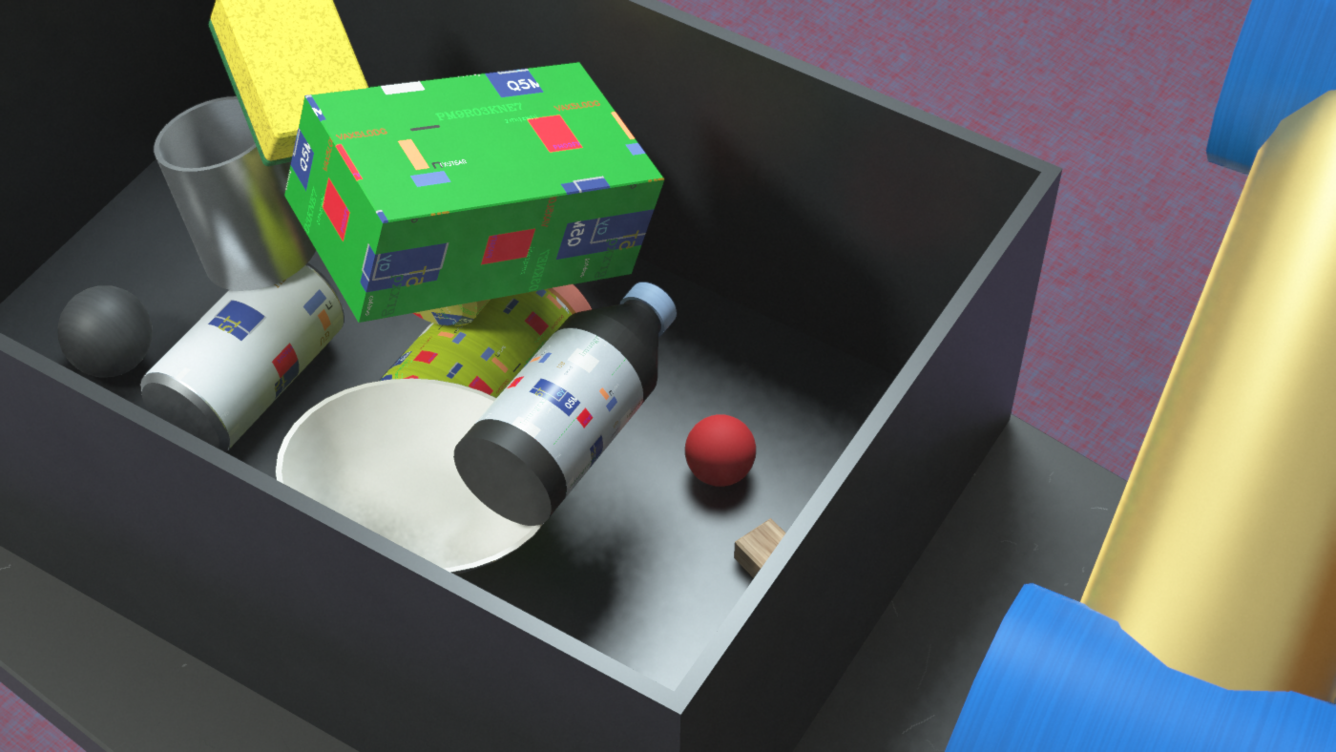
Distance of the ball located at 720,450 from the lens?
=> That's 1.30 metres.
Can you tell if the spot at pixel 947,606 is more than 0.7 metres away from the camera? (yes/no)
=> Yes
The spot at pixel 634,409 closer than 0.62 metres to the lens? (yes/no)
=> No
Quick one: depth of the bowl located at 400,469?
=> 1.24 metres from the camera.
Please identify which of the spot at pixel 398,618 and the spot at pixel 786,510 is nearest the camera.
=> Going with the spot at pixel 398,618.
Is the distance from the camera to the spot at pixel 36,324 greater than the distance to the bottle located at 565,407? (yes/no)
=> Yes
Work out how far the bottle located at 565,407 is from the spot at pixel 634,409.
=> Around 0.05 metres.
